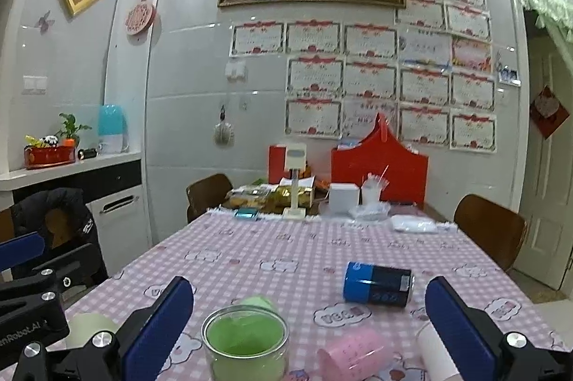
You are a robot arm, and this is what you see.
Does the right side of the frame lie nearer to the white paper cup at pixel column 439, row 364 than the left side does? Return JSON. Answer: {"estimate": "yes"}
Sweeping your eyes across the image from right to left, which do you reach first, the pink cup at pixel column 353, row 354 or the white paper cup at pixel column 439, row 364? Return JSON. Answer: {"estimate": "the white paper cup"}
